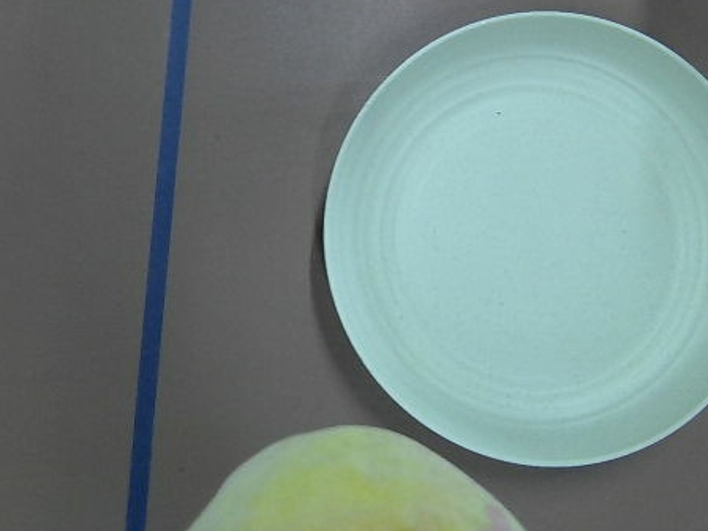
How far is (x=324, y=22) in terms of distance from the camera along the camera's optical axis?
1.287 ft

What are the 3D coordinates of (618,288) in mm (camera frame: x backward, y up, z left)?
(-403, -12, -141)

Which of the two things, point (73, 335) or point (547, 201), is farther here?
point (547, 201)

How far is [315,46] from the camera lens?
15.41 inches

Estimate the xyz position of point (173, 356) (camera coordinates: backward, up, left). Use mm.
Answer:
(-379, -48, 95)

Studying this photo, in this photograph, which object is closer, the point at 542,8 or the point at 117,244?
the point at 117,244

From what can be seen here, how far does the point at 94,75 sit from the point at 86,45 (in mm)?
17

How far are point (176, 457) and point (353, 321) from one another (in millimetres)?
117

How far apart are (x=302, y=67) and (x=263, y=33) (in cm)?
2.8

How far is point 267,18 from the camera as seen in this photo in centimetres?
38.9

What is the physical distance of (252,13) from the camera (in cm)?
38.8

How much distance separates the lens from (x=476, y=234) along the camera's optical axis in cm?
39.5

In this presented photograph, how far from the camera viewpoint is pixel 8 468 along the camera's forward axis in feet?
1.21

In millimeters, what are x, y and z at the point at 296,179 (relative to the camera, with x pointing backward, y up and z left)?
(-389, 46, 31)

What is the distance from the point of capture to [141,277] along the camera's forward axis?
1.239ft

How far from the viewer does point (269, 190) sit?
1.269ft

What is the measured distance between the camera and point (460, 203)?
39.4 centimetres

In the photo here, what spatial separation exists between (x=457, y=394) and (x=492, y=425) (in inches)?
0.90

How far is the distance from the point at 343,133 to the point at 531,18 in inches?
4.48

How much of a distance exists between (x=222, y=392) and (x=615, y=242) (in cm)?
22.5
